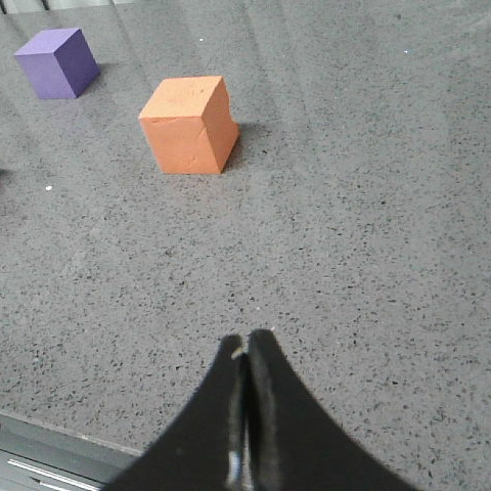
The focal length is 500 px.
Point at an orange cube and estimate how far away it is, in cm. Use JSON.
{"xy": [190, 128], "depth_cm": 41.9}
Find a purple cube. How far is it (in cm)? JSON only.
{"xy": [56, 60], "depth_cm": 58.0}
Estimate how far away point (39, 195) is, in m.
0.486
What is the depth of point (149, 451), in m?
0.070
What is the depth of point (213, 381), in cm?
9.0
